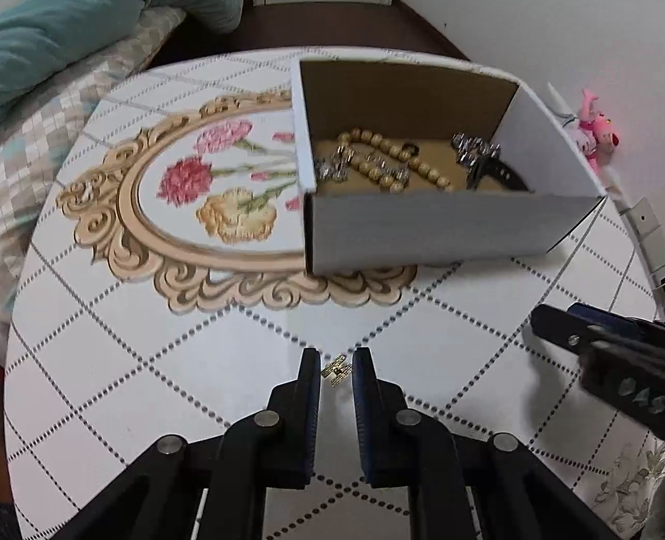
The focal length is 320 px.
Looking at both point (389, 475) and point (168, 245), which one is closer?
point (389, 475)

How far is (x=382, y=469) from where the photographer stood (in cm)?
6.1

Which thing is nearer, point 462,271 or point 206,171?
point 462,271

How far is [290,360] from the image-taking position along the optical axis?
6.18 inches

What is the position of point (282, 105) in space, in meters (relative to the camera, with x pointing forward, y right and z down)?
(0.251, -0.044, -0.146)

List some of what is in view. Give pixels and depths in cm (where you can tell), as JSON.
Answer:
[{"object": "wooden bead string", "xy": [385, 180]}, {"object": "table", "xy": [125, 362], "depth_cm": 14.7}, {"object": "floral medallion", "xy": [207, 202], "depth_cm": 19.9}, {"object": "small gold earring", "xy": [337, 370]}, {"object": "teal blanket", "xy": [47, 47]}, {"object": "white cardboard box", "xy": [434, 228], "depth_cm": 14.9}]

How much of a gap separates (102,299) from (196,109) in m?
0.188

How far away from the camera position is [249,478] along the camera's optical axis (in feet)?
0.173

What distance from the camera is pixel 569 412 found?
0.146 m

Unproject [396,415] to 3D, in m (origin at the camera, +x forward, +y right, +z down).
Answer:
(0.076, 0.017, 0.038)

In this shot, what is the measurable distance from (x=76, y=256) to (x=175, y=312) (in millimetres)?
102

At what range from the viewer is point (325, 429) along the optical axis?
0.142 metres

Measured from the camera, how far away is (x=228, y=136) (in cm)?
23.0

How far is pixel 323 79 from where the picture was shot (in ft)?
0.598

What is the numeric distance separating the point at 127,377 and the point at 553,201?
250 millimetres

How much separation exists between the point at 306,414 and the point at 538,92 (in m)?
1.153

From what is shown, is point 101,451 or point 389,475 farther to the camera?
point 101,451

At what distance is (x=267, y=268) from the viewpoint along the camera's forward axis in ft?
0.590
